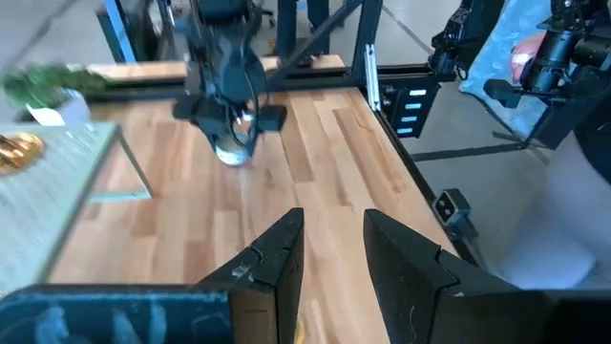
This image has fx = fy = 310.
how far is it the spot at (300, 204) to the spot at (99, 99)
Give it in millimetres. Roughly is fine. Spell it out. Five hundred thirty-six millimetres
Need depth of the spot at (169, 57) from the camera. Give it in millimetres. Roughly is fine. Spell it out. Two thousand three hundred forty-seven millimetres
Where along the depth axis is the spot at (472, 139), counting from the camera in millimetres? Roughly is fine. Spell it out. Two thousand one hundred ninety-eight millimetres
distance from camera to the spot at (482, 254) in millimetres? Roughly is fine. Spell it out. Four hundred sixty-five millimetres
